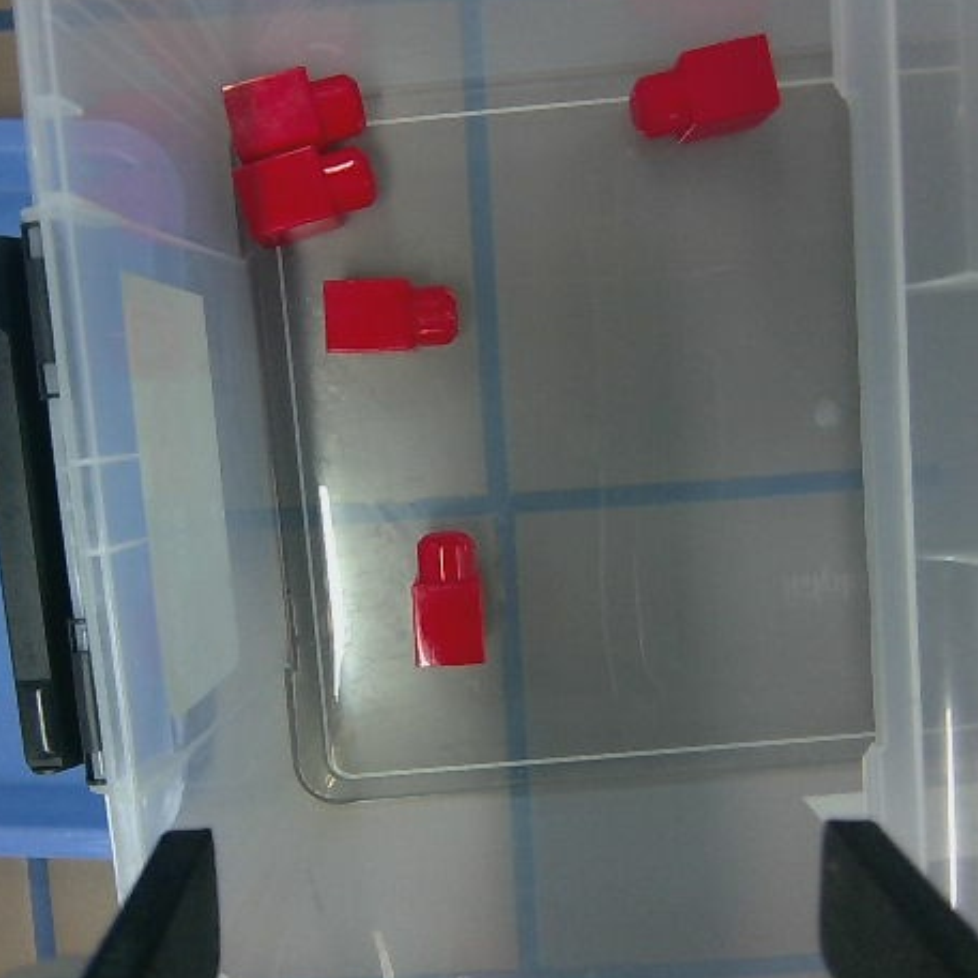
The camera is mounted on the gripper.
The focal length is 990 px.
- In camera terms, does the TCP go up or down to point at the red block at (717, 90)?
[A] up
[B] down
- A
- Teleop check — nudging the hand 20 inches forward, would it still be short of the red block at (717, 90)?
[A] No
[B] Yes
- A
- how far left or right do the fingers have to go to be in line with the red block at (717, 90)
[A] right 4.2 inches
[B] left 4.2 inches
- A
